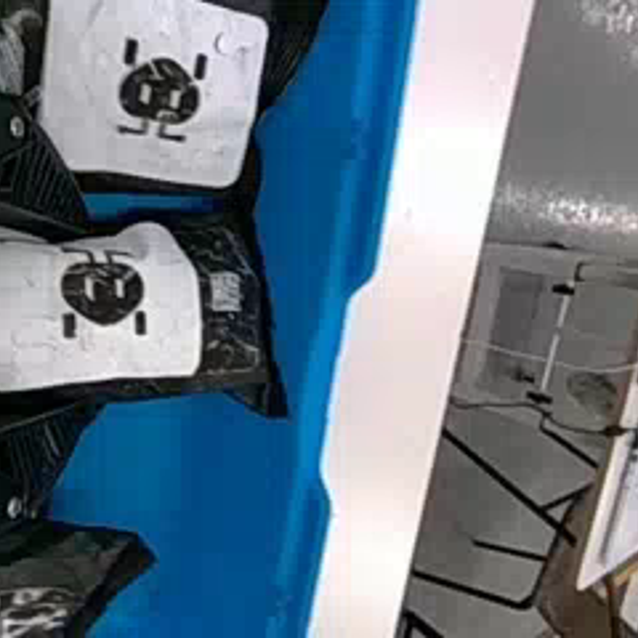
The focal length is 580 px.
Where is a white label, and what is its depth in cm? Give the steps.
Pixel: (152, 59)
Opposite edges: (42, 74), (256, 100)
Apparent span = √((256 - 42)² + (100 - 74)²) = 216 px
Real span ≈ 7.1 cm
Distance from the camera = focal length · real span / apparent span = 580 · 7.1 / 216 = 19.1 cm
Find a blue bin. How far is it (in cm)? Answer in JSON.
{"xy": [192, 471], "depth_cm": 25.8}
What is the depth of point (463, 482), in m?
2.047
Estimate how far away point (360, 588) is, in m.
0.395
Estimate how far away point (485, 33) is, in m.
0.334
